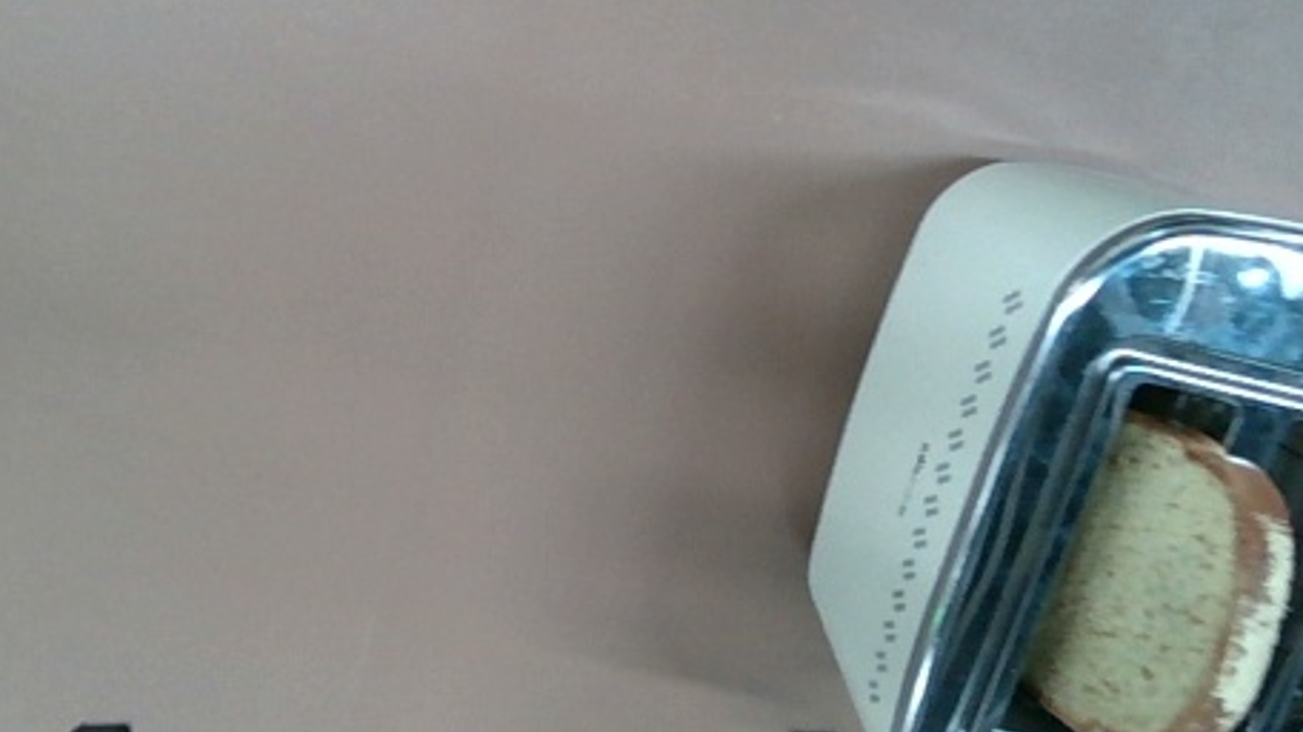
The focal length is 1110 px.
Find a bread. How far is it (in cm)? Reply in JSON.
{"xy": [1161, 619], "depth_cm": 35.3}
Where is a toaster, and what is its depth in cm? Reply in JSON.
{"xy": [1067, 298], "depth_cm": 35.0}
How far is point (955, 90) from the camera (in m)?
0.502
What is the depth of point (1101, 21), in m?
0.492
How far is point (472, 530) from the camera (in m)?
0.569
